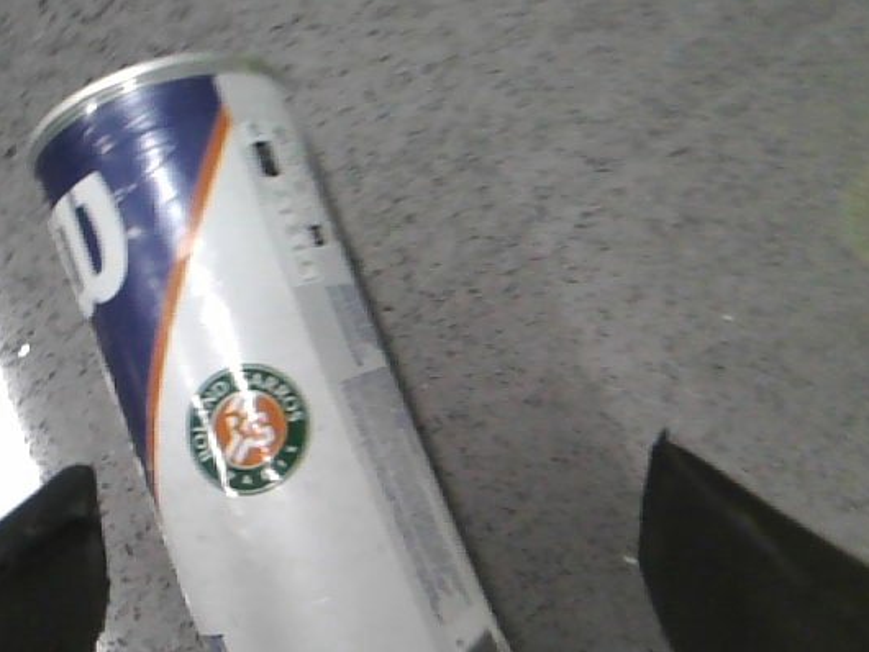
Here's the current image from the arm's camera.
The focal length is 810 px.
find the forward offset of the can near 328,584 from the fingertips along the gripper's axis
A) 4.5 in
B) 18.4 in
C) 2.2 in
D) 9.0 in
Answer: C)
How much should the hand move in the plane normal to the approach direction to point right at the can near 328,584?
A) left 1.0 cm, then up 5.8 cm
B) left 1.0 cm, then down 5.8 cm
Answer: B)
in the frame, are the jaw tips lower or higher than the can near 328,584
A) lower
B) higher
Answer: B)
